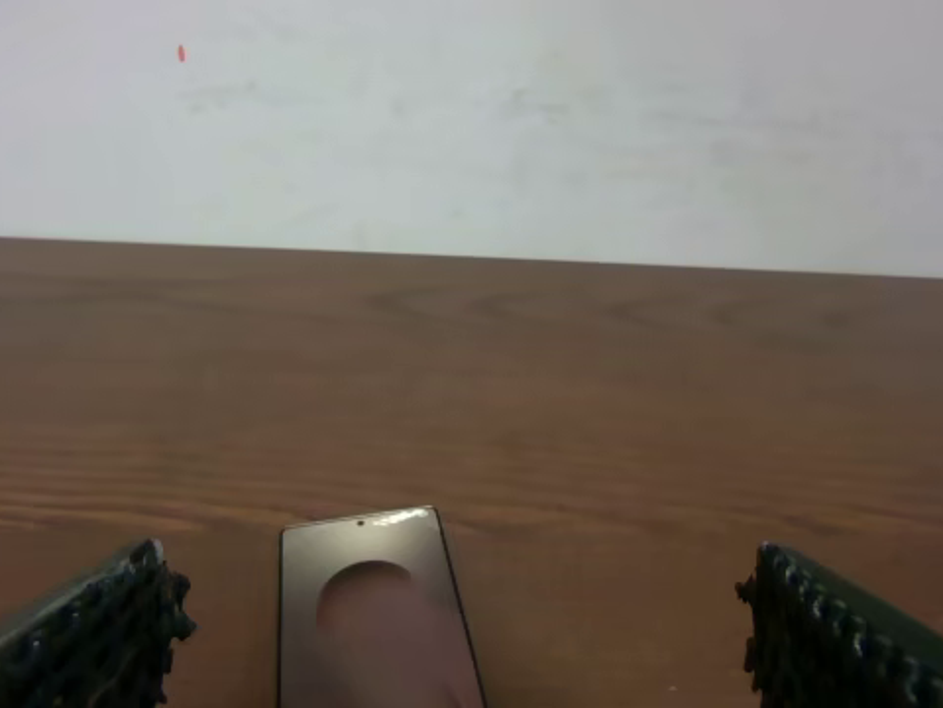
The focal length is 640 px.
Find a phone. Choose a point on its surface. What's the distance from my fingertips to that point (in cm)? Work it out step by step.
Where the fingertips would meet: pixel (471, 580), depth: about 9.5 cm
Phone: pixel (376, 648), depth: about 26.0 cm
Forward = object depth - fingertip depth = 26.0 - 9.5 = 16.5 cm
Right of the fingertips: about -4.1 cm
Down from the fingertips: about 8.6 cm
Straight-line distance = sqrt(forward^2 + right^2 + down^2) = sqrt(16.5^2 + (-4.1)^2 + 8.6^2) = 19.1 cm
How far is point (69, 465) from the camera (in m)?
0.336
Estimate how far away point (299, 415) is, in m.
0.384
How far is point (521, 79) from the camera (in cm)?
54.5
